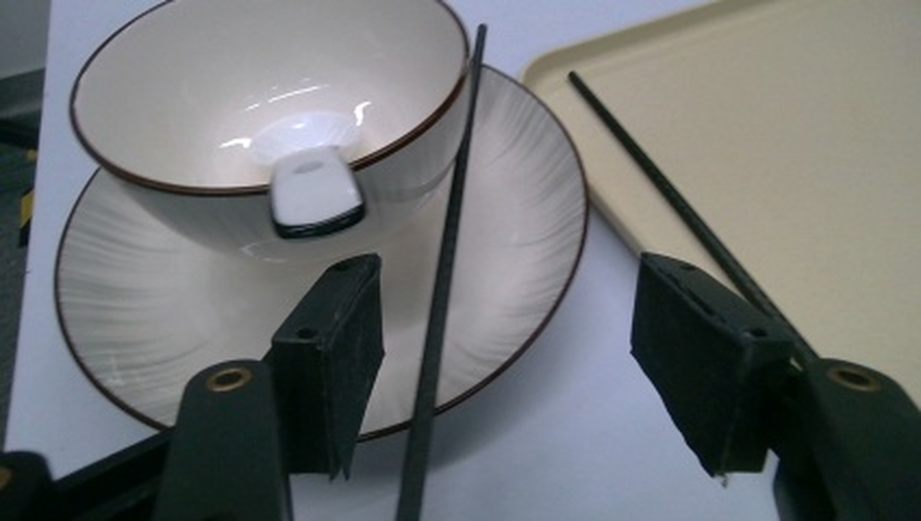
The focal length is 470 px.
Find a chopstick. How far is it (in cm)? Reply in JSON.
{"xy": [730, 265], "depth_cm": 17.6}
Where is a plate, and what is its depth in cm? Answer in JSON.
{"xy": [170, 307], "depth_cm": 16.7}
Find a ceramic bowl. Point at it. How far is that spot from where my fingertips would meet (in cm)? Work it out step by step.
Where the fingertips would meet: pixel (500, 292), depth ≈ 11.4 cm
Ceramic bowl: pixel (216, 68), depth ≈ 16.8 cm
Forward = object depth − fingertip depth = 16.8 − 11.4 = 5.4 cm
Right of the fingertips ≈ -9.7 cm
Down from the fingertips ≈ -7.7 cm
Total distance = √(forward² + right² + down²) = √(5.4² + (-9.7)² + (-7.7)²) = 13.5 cm
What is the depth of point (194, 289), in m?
0.17
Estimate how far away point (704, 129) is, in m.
0.22
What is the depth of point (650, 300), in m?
0.09
